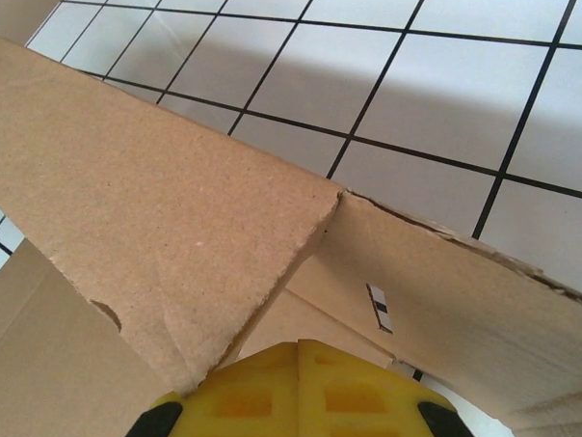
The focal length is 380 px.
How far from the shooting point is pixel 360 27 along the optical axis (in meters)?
0.310

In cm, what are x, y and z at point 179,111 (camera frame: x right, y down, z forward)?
(-10.1, -9.7, 34.6)

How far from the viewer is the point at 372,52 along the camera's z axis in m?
0.295

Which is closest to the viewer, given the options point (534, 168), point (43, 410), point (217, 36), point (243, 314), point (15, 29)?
point (243, 314)

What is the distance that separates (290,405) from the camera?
0.205 ft

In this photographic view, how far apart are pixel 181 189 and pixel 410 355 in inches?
5.44

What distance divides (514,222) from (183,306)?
0.199m

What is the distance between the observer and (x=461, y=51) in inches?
10.52

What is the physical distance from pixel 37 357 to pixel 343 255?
28.8 centimetres

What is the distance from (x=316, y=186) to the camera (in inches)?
3.22

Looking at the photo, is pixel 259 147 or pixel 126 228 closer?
pixel 126 228

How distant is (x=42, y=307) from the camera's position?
30.5 centimetres

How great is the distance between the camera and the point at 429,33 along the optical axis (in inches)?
11.15

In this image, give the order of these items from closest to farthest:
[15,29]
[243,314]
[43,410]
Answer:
[243,314]
[43,410]
[15,29]

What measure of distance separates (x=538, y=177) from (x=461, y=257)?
180 mm

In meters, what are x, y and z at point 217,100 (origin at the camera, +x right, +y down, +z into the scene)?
(-0.065, -0.103, 0.334)

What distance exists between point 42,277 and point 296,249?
32.5 centimetres

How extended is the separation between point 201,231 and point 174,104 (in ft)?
1.001

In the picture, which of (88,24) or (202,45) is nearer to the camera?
(202,45)

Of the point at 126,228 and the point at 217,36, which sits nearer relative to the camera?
the point at 126,228

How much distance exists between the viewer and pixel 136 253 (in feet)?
0.265

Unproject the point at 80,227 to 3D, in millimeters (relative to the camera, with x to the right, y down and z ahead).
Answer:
(-49, 2, 88)

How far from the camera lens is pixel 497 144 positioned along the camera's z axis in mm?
231
